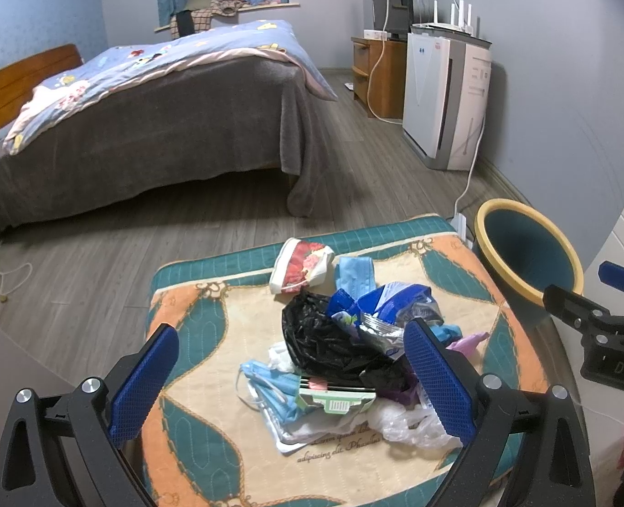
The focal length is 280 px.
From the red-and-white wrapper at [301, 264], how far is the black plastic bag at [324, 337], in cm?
~15.4 centimeters.
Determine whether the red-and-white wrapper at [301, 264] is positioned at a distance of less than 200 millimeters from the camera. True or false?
False.
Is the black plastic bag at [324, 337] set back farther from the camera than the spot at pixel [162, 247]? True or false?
False.
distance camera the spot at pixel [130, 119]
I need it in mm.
~662 millimeters.
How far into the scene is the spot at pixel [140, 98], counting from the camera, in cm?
~63.1 centimeters.
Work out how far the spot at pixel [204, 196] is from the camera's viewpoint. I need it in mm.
~974 millimeters.
